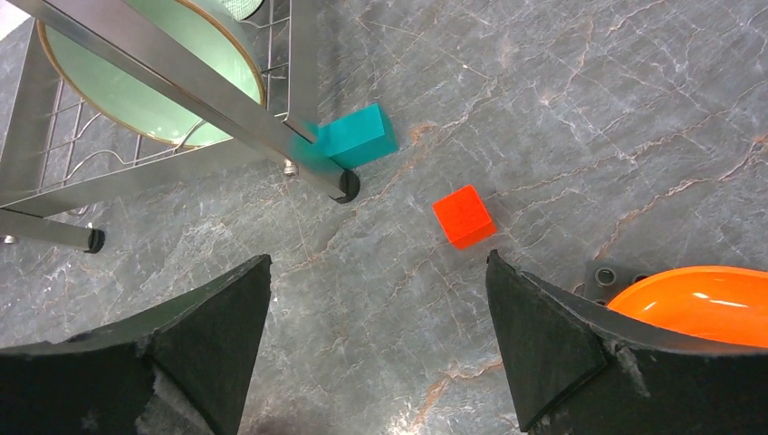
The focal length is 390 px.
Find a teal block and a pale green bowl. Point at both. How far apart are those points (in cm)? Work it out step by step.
Teal block: at (356, 140), depth ≈ 25.2 cm
Pale green bowl: at (198, 23), depth ≈ 20.6 cm
Difference in the image plane ≈ 9.7 cm
Depth difference = 25.2 − 20.6 = 4.6 cm
Distance = √(difference in the image plane² + depth difference²) = √(9.7² + 4.6²) = 10.7 cm
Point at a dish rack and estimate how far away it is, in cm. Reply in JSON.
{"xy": [71, 167], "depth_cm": 41.1}
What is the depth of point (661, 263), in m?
0.193
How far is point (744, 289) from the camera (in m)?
0.139
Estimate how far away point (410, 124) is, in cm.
26.7
